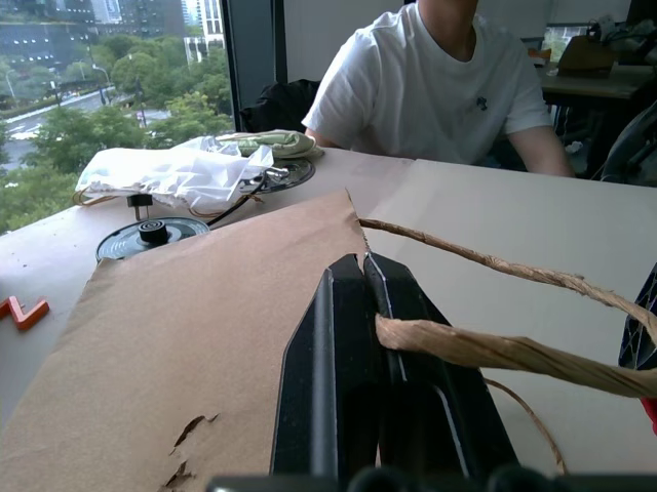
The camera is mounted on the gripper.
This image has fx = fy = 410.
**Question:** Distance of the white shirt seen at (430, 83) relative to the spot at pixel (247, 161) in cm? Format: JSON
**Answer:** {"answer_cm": 45.4}

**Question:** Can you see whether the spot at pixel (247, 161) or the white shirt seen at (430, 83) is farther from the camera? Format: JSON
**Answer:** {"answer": "white shirt seen at (430, 83)"}

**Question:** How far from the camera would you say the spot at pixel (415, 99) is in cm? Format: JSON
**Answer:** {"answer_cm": 80.4}

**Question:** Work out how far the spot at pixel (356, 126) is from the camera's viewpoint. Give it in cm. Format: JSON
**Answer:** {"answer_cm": 82.7}

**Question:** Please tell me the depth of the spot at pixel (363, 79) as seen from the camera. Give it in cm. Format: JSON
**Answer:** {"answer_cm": 78.3}

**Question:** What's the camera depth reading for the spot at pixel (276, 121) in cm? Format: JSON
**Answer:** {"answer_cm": 86.2}

